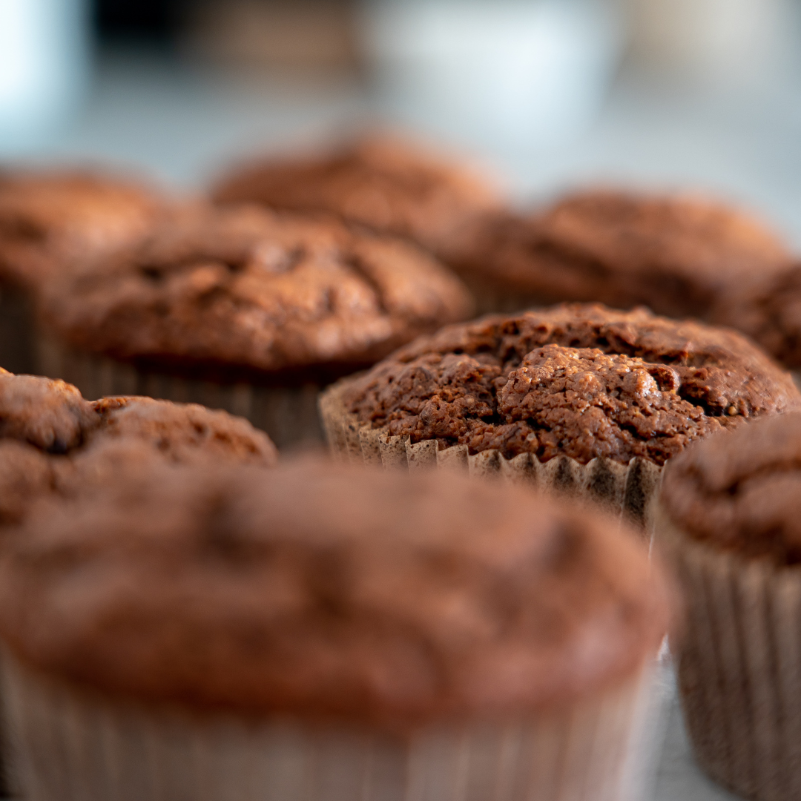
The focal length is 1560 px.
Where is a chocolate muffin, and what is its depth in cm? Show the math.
Position in the image: (243, 314)
Endpoints: (45, 331), (468, 296)
Apparent size = sqrt((468 - 45)**2 + (331 - 296)**2) = 424 px
Actual size ~ 7.1 cm
Distance from the camera = focal length * actual size / apparent size = 1560 * 7.1 / 424 = 26.1 cm
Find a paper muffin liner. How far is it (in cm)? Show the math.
Position in the image: (488, 463)
Endpoints: (324, 427), (656, 494)
Apparent size = sqrt((656 - 324)**2 + (494 - 427)**2) = 339 px
Actual size ~ 4.6 cm
Distance from the camera = focal length * actual size / apparent size = 1560 * 4.6 / 339 = 21.2 cm
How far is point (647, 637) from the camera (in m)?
0.168
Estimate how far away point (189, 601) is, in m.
0.162
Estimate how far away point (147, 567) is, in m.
0.164
